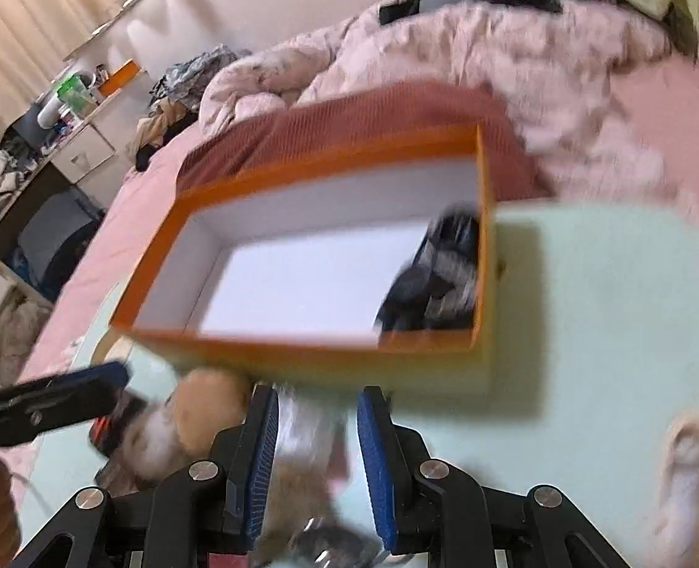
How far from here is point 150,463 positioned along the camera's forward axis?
203 millimetres

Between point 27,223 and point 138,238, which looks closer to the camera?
point 138,238

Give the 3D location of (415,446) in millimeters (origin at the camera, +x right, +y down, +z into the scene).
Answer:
(17, 40, 87)

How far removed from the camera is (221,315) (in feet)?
0.941

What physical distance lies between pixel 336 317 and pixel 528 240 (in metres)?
0.130

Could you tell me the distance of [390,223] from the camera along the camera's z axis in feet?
0.867

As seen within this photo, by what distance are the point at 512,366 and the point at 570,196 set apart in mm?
238

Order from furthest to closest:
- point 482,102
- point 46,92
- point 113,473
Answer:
point 46,92
point 482,102
point 113,473

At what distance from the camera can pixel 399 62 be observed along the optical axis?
1.647 ft

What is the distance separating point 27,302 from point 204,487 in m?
1.874

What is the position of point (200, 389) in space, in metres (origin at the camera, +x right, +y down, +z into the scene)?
(-0.089, 0.064, 0.212)

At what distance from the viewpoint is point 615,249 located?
184mm

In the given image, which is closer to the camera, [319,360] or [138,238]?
[319,360]

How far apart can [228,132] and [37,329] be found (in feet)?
5.363

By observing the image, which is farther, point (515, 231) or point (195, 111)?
point (195, 111)

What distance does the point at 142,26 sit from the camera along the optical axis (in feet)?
3.691

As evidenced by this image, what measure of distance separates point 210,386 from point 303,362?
7.0cm

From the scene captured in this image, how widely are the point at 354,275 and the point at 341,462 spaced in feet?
0.398

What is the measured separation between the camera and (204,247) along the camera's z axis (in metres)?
0.327

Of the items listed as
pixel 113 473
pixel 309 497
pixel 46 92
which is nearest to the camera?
pixel 309 497

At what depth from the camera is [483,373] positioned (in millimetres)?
153

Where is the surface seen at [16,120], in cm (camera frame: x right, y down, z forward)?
(-169.7, -90.0, 126.7)

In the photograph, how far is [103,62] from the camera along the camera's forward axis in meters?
1.249
